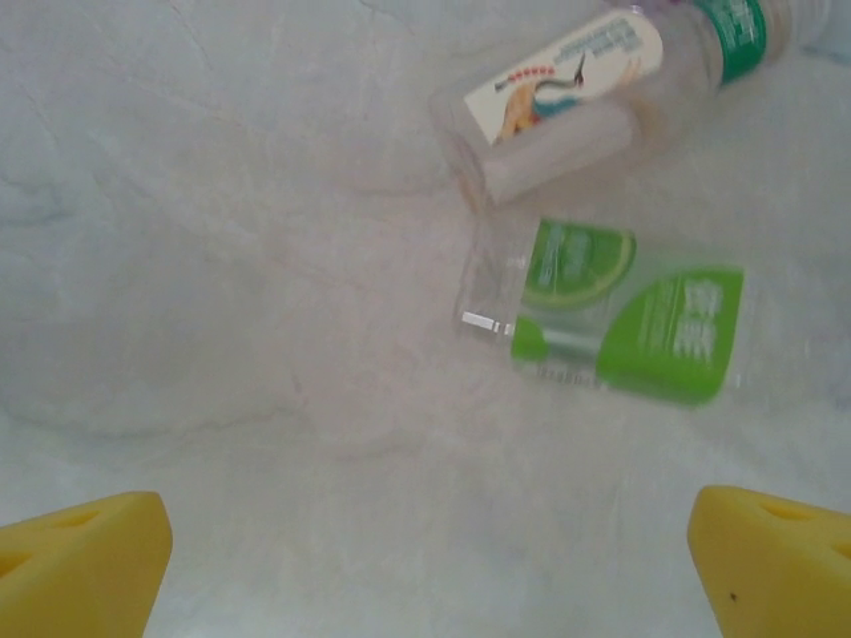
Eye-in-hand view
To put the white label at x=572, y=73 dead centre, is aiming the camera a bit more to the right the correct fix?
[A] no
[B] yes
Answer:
B
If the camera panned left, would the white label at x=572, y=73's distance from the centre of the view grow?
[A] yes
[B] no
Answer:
A
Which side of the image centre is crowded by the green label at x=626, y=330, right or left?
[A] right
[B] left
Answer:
A
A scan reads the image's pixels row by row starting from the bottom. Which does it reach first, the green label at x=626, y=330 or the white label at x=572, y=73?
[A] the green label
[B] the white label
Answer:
A
